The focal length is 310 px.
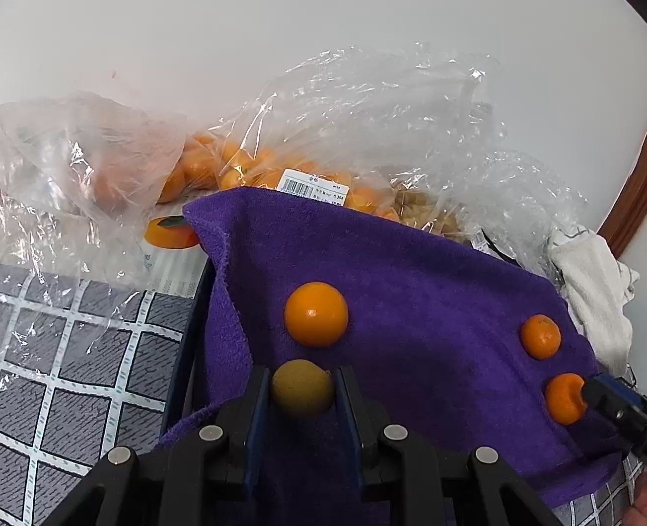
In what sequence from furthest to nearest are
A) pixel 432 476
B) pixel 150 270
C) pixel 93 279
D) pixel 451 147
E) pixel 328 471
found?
pixel 451 147 → pixel 150 270 → pixel 93 279 → pixel 328 471 → pixel 432 476

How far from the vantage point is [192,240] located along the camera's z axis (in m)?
0.206

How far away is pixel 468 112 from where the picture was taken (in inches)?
11.93

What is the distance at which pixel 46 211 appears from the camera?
0.134 metres

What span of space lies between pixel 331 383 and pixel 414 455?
0.051 metres

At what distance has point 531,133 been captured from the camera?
0.334 m

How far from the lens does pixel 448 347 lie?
0.637 feet

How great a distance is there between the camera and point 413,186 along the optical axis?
298 millimetres

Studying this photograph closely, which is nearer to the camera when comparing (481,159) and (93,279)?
(93,279)

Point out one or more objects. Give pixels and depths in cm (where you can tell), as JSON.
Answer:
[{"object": "purple towel", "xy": [431, 300], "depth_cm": 22.7}, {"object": "orange", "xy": [317, 314], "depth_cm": 14.9}, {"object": "grey checked cover", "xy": [9, 375]}, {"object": "small yellow-green fruit", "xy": [302, 388], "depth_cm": 10.4}]

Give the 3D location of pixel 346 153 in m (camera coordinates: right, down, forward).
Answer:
(0.023, -0.106, 0.283)

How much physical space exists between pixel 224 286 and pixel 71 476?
112 mm

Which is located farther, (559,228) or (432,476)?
(559,228)

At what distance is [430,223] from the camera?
27.3cm

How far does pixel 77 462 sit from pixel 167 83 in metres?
0.342

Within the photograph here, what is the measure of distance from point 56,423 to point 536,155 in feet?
1.875

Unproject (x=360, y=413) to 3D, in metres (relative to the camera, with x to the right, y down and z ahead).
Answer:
(0.012, 0.045, 0.083)

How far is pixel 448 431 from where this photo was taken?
144 mm
